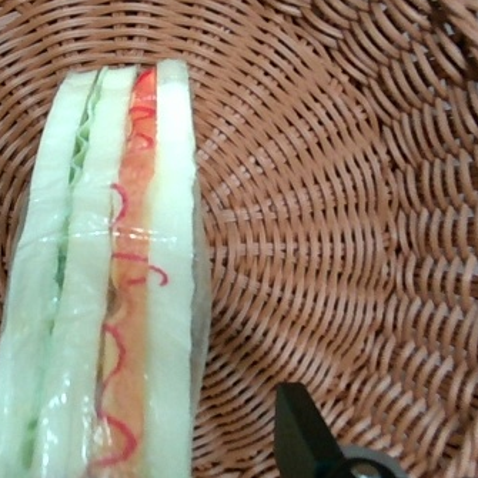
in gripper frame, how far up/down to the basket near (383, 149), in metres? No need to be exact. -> 0.07 m up
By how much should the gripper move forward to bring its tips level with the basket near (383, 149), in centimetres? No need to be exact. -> 7 cm
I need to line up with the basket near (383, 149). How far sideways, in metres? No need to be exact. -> 0.10 m right
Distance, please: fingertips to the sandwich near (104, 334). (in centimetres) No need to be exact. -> 4 cm
